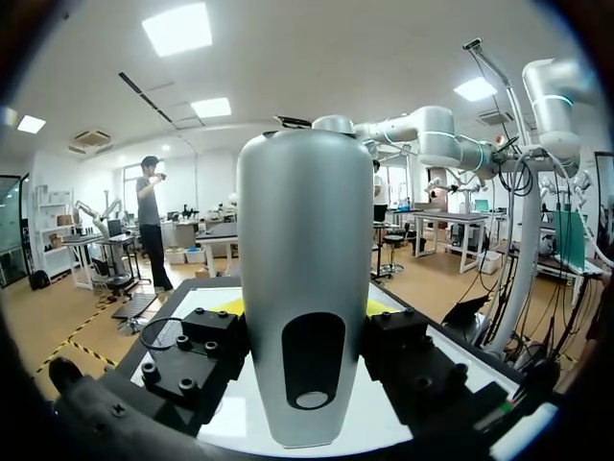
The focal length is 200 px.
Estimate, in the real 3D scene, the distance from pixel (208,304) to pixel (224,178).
approx. 4.889 metres

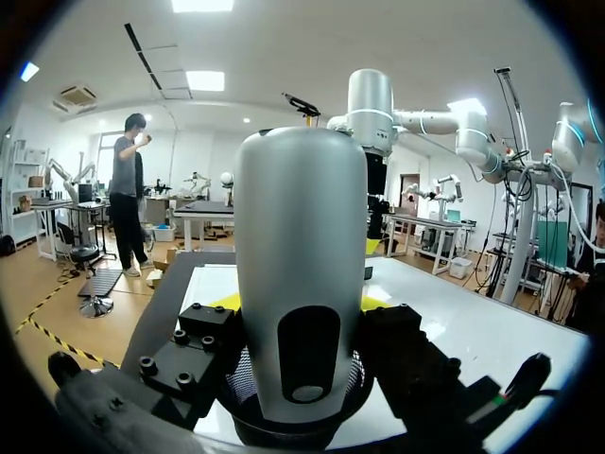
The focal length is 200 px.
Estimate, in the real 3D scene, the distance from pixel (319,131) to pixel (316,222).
approx. 0.035 metres

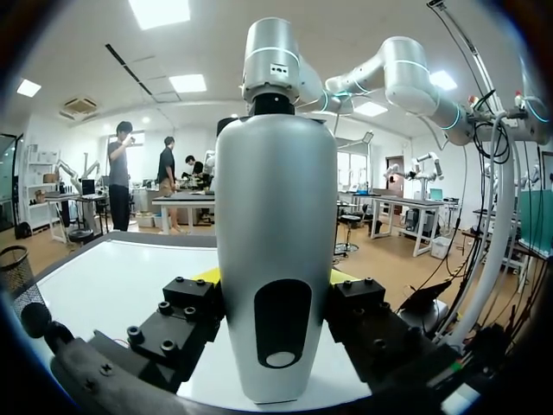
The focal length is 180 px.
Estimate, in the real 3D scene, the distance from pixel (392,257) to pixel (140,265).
approx. 2.643 metres

